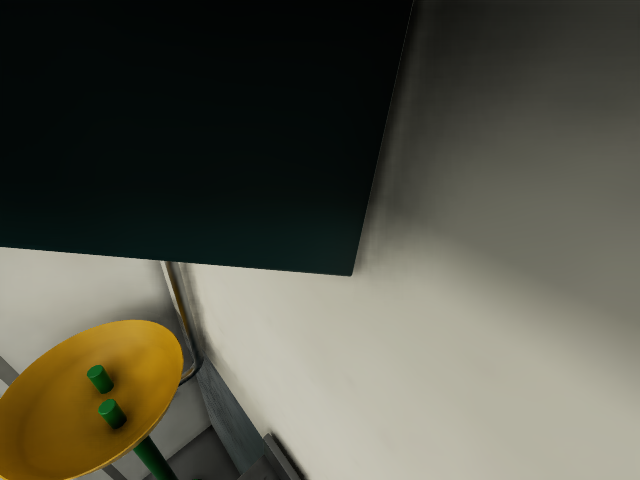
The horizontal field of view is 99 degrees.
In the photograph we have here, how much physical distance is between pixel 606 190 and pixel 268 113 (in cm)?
10.6

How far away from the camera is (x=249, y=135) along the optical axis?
76 mm

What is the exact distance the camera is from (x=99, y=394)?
590 millimetres

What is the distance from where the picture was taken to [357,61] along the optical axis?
0.298ft

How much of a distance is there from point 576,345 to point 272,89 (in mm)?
142

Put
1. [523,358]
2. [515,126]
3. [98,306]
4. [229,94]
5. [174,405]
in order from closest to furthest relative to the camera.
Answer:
[229,94] → [515,126] → [523,358] → [98,306] → [174,405]

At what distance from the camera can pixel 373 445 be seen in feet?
0.819

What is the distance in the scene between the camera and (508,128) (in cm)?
9.7

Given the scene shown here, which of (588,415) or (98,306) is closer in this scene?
(588,415)

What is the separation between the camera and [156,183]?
0.065 meters

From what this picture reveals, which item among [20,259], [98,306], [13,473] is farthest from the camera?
[98,306]

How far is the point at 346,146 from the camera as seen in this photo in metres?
0.108

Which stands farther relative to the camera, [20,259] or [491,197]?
[20,259]

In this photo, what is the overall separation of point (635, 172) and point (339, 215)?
96mm

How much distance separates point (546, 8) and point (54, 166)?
132mm

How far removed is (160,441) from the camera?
1121 millimetres

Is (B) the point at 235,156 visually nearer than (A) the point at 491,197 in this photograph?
Yes

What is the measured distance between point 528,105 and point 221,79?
0.096m

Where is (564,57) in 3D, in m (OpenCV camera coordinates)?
(0.073, -0.054, 0.082)

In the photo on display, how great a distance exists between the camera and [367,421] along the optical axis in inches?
9.54

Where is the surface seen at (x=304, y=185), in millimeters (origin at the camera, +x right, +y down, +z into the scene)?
(-6, -20, 102)

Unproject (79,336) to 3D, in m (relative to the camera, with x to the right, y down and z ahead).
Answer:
(-0.529, 0.212, 0.606)
